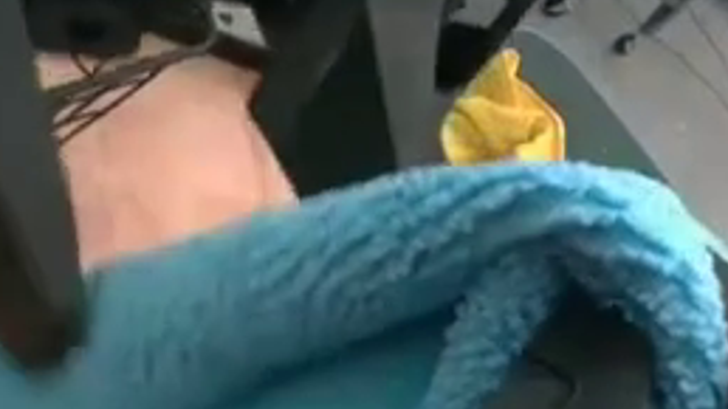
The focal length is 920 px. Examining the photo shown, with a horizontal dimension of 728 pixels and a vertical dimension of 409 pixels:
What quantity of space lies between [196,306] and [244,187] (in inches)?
17.74

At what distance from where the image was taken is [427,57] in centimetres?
14.4

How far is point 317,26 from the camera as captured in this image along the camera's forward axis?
0.511 ft

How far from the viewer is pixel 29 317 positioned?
9.9 centimetres

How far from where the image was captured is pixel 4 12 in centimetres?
10.8

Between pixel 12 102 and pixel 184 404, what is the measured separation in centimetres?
3.6

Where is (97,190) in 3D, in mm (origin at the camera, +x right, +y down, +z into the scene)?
(-123, -9, 478)

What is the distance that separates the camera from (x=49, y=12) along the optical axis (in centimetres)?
17.8

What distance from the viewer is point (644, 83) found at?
12.855 feet

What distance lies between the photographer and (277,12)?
0.565 ft

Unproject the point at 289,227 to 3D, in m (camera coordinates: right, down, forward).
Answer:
(-0.007, 0.002, 0.096)

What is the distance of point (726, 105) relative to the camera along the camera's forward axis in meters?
4.466

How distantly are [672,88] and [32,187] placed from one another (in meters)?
4.361

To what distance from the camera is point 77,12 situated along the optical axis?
0.179 m

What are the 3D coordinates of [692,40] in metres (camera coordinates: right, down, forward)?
(1.705, -0.848, 4.496)
